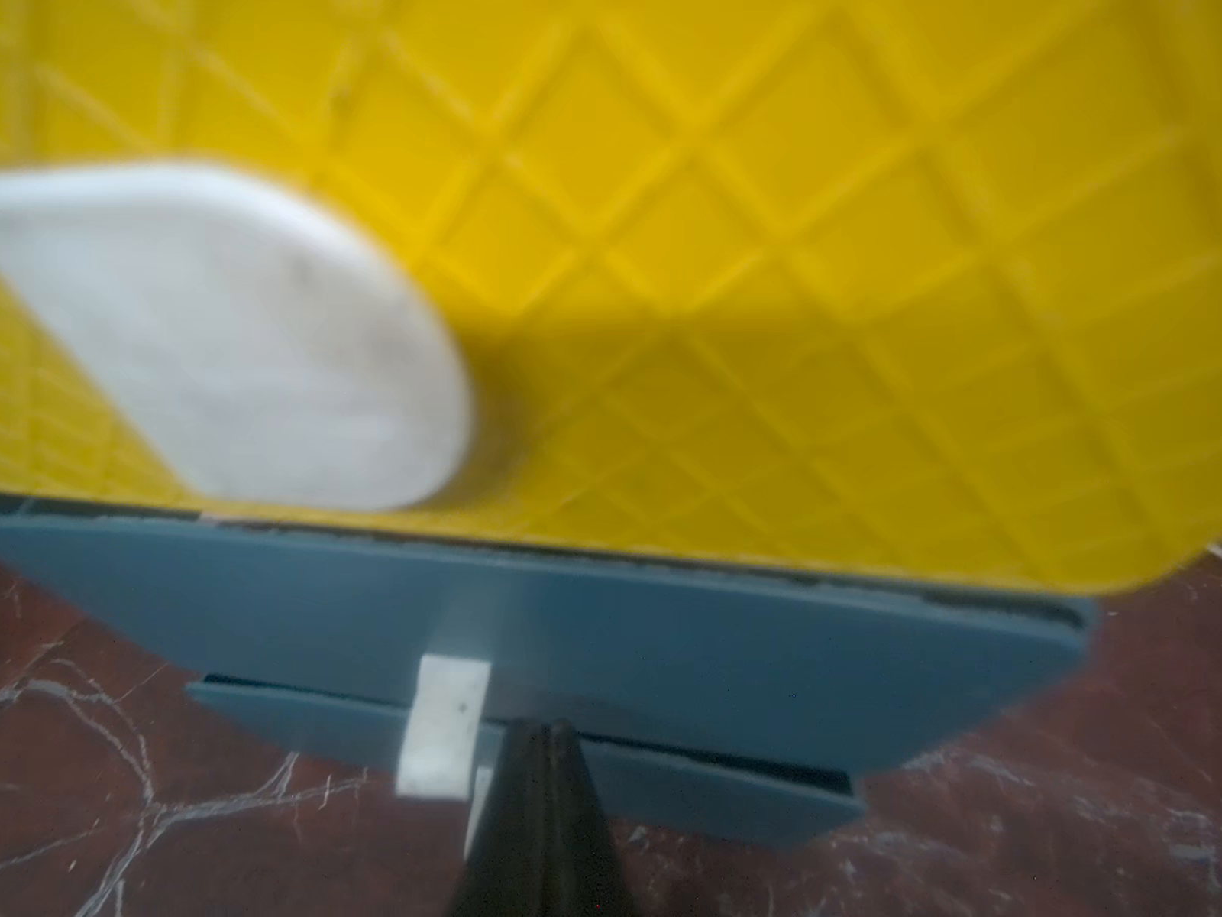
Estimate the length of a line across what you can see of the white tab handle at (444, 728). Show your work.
Physical size ≈ 1.3 cm
Edge pixels: (406, 722), (478, 734)
Apparent size = √((478 − 406)² + (734 − 722)²) = 73 px
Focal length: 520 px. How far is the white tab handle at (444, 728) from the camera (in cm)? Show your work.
Depth = focal length × physical size / apparent size = 520 × 1.3 / 73 = 9.3 cm
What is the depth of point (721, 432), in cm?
5.2
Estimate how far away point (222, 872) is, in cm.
18.2
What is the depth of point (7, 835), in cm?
19.6
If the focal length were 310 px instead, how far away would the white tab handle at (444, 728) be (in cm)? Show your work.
Depth = focal length × physical size / apparent size = 310 × 1.3 / 73 = 5.5 cm
